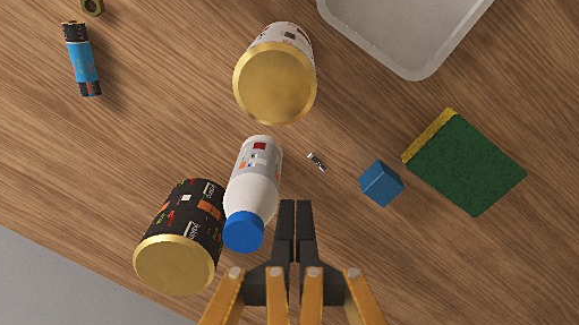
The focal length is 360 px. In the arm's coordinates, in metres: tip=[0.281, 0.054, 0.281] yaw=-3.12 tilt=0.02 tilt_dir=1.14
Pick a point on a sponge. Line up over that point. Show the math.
Sponge: pixel (462, 163)
Spot straight below the gripper: (298, 99)
Offset right in the image ≈ 0.170 m
Offset up in the image ≈ -0.057 m
Image right, in the arm's axes = (cos(yaw), sin(yaw)) = (cos(-3.12), sin(-3.12)) = (-1.000, -0.022)
Image up, in the arm's axes = (-sin(yaw), cos(yaw)) = (0.022, -1.000)
Move = offset right × image right + offset up × image up = 0.170 × (-1.000, -0.022) + (-0.057) × (0.022, -1.000) = (-0.171, 0.053) m
New position = tip + move = (0.281, 0.054) + (-0.171, 0.053) = (0.110, 0.107) m
Distance to move = √((-0.171)² + 0.053²) = 0.179 m
Lined up before moving (within 0.02 m)? 0.179 ≥ 0.02, so no
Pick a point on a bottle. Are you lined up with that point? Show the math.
Bottle: pixel (252, 194)
Spot straight below the gripper: (298, 99)
Offset right in the image ≈ -0.035 m
Offset up in the image ≈ -0.042 m
Image right, in the arm's axes = (cos(yaw), sin(yaw)) = (cos(-3.12), sin(-3.12)) = (-1.000, -0.022)
Image up, in the arm's axes = (-sin(yaw), cos(yaw)) = (0.022, -1.000)
Move = offset right × image right + offset up × image up = -0.035 × (-1.000, -0.022) + (-0.042) × (0.022, -1.000) = (0.034, 0.043) m
New position = tip + move = (0.281, 0.054) + (0.034, 0.043) = (0.315, 0.097) m
Distance to move = √(0.034² + 0.043²) = 0.055 m
Lined up (within 0.02 m)? 0.055 ≥ 0.02, so no
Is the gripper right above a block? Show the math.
Block: pixel (381, 184)
Spot straight below the gripper: (298, 99)
Offset right in the image ≈ 0.087 m
Offset up in the image ≈ -0.079 m
Image right, in the arm's axes = (cos(yaw), sin(yaw)) = (cos(-3.12), sin(-3.12)) = (-1.000, -0.022)
Image up, in the arm's axes = (-sin(yaw), cos(yaw)) = (0.022, -1.000)
Move = offset right × image right + offset up × image up = 0.087 × (-1.000, -0.022) + (-0.079) × (0.022, -1.000) = (-0.089, 0.077) m
New position = tip + move = (0.281, 0.054) + (-0.089, 0.077) = (0.192, 0.131) m
Distance to move = √((-0.089)² + 0.077²) = 0.118 m
Lined up (within 0.02 m)? 0.118 ≥ 0.02, so no
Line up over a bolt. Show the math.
Bolt: pixel (315, 160)
Spot straight below the gripper: (298, 99)
Offset right in the image ≈ 0.020 m
Offset up in the image ≈ -0.064 m
Image right, in the arm's axes = (cos(yaw), sin(yaw)) = (cos(-3.12), sin(-3.12)) = (-1.000, -0.022)
Image up, in the arm's axes = (-sin(yaw), cos(yaw)) = (0.022, -1.000)
Move = offset right × image right + offset up × image up = 0.020 × (-1.000, -0.022) + (-0.064) × (0.022, -1.000) = (-0.021, 0.064) m
New position = tip + move = (0.281, 0.054) + (-0.021, 0.064) = (0.260, 0.118) m
Distance to move = √((-0.021)² + 0.064²) = 0.067 m
Lined up before moving (within 0.02 m)? 0.067 ≥ 0.02, so no
